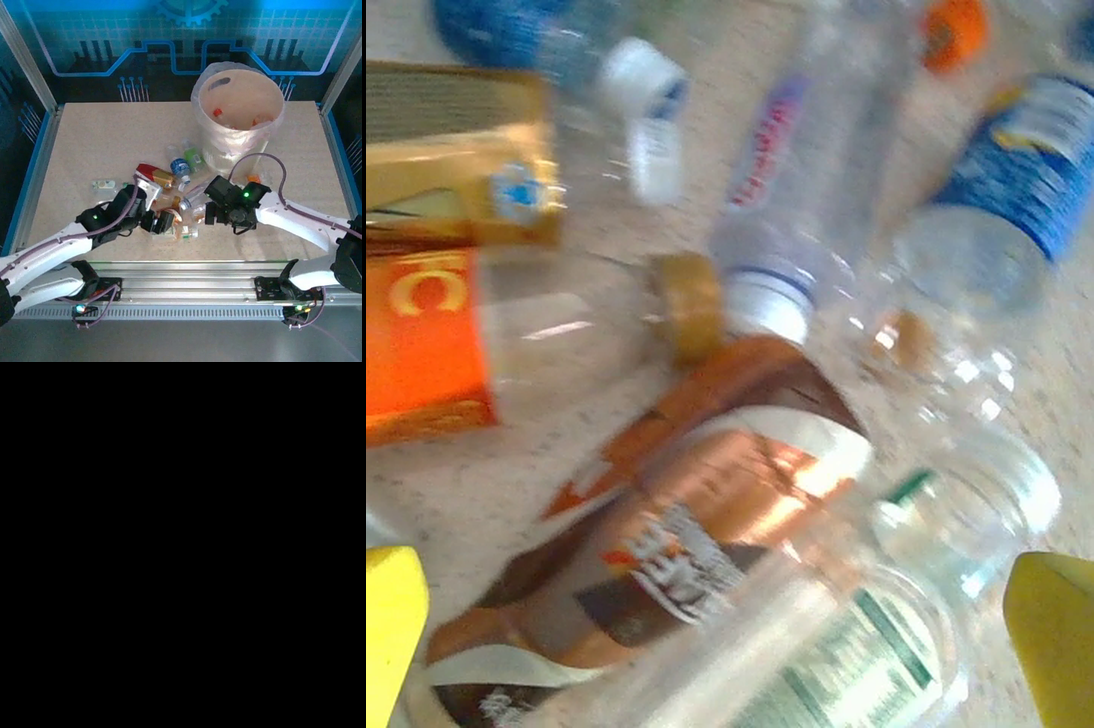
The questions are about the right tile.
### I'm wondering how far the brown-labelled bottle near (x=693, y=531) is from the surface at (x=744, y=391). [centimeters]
4.0 cm

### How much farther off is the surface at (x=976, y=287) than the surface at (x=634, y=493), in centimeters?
6.5 cm

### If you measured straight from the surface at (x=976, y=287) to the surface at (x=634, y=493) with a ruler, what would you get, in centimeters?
14.8 cm

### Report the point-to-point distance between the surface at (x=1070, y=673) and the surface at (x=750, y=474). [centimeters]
9.1 cm

